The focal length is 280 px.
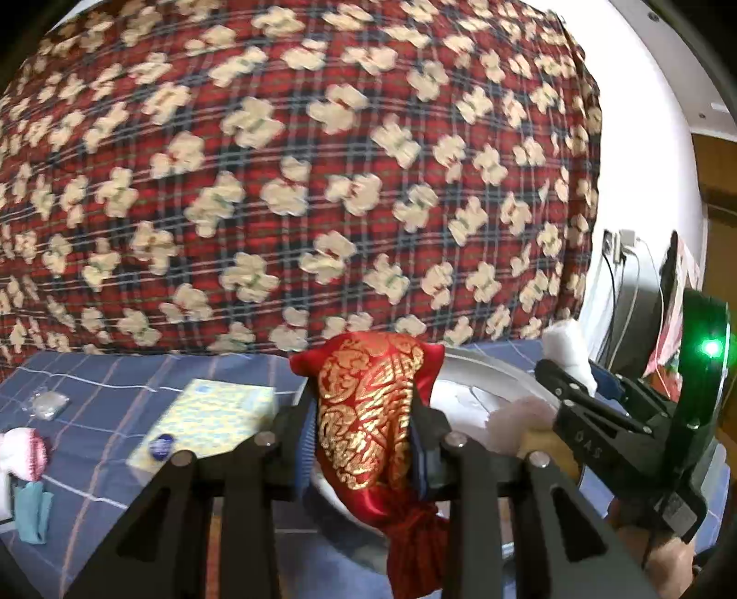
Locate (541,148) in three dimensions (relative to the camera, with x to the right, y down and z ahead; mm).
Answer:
(353, -325, 393)

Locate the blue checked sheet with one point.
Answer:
(115, 381)

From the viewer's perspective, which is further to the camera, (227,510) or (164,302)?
(164,302)

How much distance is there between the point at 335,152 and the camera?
0.322m

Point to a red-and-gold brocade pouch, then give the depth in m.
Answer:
(372, 409), 0.093 m

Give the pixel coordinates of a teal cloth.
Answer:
(33, 511)

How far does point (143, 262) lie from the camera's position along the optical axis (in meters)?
0.296

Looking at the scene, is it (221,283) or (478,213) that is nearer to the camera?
(221,283)

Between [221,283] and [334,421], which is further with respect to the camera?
[221,283]

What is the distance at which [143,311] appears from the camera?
12.71 inches

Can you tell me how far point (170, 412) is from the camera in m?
0.194

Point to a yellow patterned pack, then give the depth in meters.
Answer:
(213,414), 0.201 meters

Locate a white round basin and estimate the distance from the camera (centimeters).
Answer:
(489,368), 32.4 centimeters

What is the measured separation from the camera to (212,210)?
303mm

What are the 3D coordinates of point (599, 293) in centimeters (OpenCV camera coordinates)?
(69.7, -6.4, 60.0)

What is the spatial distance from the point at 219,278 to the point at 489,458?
0.368 meters

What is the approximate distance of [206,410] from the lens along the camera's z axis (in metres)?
0.204

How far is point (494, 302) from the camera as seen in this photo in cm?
49.1

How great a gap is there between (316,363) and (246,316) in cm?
30.2

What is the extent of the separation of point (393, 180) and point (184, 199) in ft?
0.926

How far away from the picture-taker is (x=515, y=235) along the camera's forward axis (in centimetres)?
44.8

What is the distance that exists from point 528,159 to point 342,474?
57.1 centimetres
